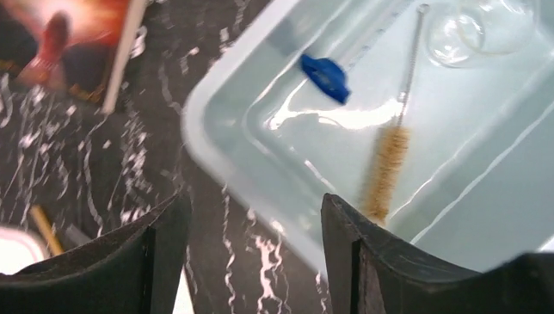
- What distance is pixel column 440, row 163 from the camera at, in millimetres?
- about 345 mm
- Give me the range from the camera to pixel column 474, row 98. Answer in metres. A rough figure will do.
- about 0.34 m
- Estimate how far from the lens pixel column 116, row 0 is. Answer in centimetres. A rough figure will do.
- about 34 cm
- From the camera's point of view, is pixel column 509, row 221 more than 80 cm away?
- nope
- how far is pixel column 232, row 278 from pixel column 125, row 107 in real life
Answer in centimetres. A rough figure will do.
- about 20 cm
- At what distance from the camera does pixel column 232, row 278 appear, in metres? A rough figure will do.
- about 0.37 m
